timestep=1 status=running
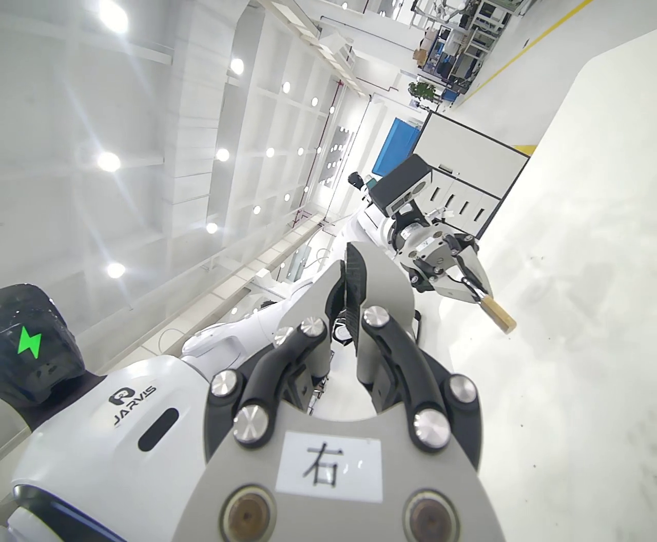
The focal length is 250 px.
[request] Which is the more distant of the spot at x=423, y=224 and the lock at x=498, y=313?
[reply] the spot at x=423, y=224
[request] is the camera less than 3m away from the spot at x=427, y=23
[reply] no
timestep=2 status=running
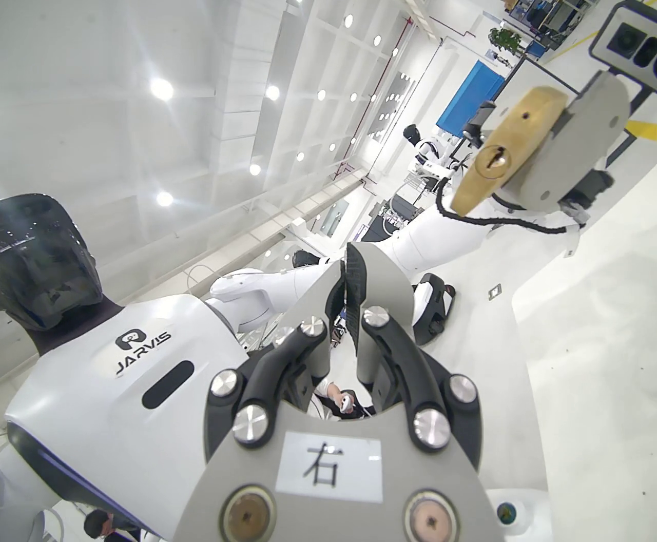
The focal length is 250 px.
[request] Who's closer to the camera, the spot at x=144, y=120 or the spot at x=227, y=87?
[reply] the spot at x=144, y=120
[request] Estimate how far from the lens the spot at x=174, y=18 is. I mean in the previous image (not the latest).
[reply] 2.60m
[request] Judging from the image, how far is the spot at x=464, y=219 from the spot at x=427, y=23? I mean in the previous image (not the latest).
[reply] 5.71m
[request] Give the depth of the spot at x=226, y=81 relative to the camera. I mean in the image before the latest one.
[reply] 3.61m
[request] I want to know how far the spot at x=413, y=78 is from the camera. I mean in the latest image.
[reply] 6.53m
